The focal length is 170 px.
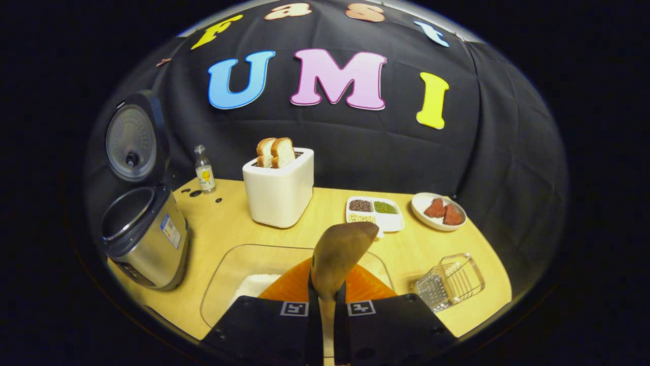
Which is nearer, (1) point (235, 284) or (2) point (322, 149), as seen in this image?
(1) point (235, 284)

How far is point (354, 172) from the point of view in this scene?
65.5 cm

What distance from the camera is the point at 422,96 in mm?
484

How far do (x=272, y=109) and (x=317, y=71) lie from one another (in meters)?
0.237

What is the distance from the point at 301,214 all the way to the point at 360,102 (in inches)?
19.27

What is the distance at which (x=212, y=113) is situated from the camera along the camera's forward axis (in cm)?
50.5

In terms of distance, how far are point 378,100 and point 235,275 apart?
72.0 cm

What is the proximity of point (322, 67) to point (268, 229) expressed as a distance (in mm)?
636

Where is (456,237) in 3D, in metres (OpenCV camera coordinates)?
(0.371, 0.160, 0.323)

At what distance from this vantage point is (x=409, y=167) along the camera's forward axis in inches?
25.28

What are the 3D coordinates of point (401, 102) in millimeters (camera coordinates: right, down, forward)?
(302, -380, 509)

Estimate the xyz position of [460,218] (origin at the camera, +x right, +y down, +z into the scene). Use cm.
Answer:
(41.2, 10.7, 35.7)

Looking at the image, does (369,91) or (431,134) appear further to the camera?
(431,134)

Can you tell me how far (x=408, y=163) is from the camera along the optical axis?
634 mm

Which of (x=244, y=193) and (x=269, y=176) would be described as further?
(x=244, y=193)

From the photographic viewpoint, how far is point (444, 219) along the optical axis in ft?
1.256

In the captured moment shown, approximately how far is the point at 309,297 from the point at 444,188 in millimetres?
893

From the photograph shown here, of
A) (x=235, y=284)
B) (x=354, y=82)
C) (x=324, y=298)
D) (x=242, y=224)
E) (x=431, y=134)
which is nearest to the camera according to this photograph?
(x=324, y=298)

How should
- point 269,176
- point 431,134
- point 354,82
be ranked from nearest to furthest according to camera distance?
point 269,176, point 354,82, point 431,134

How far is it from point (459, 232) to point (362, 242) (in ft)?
1.566

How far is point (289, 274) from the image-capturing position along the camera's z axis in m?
0.102

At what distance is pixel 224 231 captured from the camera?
1.101 ft

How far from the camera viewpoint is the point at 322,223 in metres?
0.402
